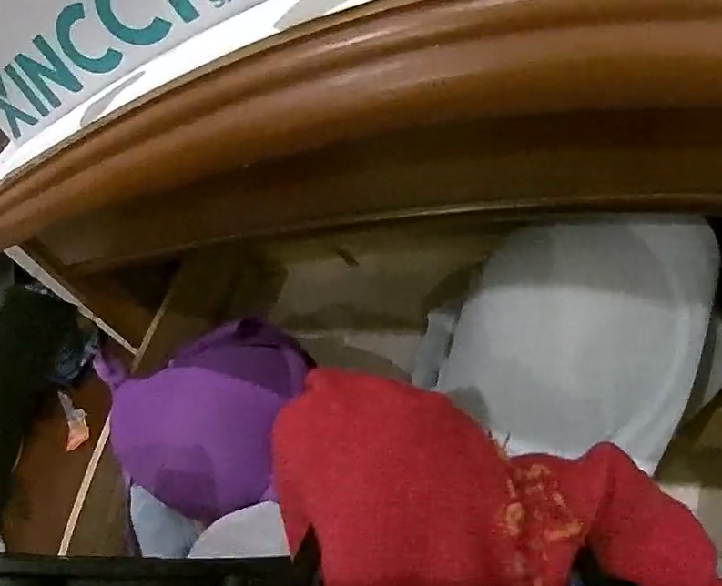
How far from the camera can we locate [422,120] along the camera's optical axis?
121mm

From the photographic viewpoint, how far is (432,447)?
99 mm

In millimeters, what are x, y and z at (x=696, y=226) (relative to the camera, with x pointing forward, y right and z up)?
(214, 145, 34)

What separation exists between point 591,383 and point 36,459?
1.10 m

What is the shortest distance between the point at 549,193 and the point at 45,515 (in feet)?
3.33

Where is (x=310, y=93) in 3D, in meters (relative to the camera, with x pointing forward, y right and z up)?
(0.127, -0.013, 0.048)

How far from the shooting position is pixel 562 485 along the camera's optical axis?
9.9 cm

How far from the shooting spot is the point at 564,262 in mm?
228

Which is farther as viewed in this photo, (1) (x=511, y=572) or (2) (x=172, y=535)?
(2) (x=172, y=535)

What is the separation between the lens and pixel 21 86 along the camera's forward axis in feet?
0.77

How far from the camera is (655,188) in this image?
0.493 feet

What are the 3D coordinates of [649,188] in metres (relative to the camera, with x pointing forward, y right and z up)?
(0.151, 0.085, 0.034)

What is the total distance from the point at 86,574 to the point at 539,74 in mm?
156

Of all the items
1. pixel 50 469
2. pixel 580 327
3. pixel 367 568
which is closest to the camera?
pixel 367 568

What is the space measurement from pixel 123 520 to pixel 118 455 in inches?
3.09

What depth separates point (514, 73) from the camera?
10.3 cm

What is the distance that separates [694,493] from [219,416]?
0.760 ft

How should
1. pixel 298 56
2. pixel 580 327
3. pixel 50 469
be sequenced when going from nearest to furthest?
pixel 298 56, pixel 580 327, pixel 50 469

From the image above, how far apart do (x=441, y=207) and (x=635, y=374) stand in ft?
0.36

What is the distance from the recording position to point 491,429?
0.23m

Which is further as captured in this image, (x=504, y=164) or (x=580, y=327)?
(x=580, y=327)

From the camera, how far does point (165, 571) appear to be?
0.13 meters
